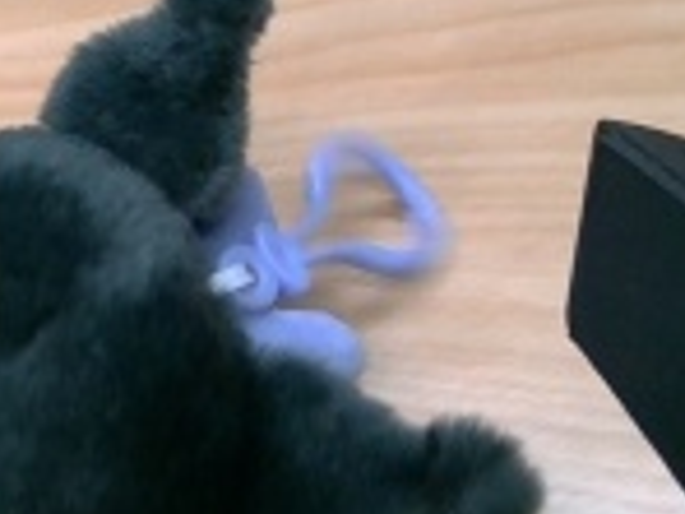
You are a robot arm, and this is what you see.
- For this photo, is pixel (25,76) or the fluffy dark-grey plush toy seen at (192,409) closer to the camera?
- I'd say the fluffy dark-grey plush toy seen at (192,409).
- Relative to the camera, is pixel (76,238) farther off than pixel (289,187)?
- no
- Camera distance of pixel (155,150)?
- About 15.0 centimeters from the camera.
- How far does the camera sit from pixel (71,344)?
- About 11.9 centimeters.
